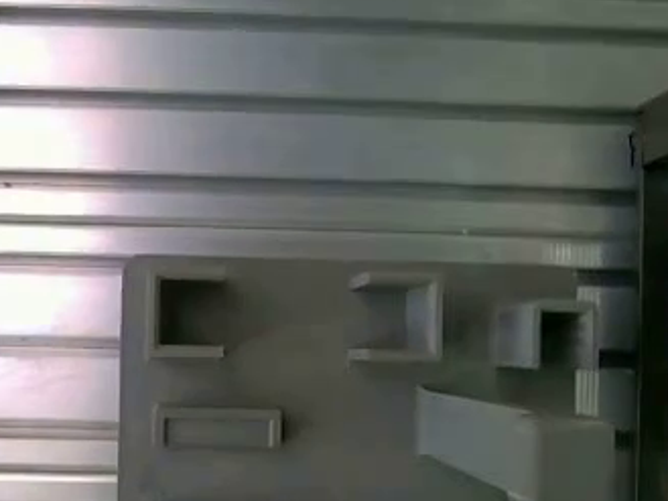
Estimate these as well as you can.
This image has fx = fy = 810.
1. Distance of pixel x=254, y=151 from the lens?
About 39.5 cm
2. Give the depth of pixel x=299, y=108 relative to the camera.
About 40.4 cm
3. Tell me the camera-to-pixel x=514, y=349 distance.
About 37.7 cm
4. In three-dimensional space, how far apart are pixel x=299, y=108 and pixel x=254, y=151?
About 3.1 cm
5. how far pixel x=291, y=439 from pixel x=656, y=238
About 19.6 cm
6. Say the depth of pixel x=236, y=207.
About 39.1 cm
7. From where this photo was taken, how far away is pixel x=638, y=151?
About 41.4 cm
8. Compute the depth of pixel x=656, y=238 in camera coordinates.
About 40.6 cm
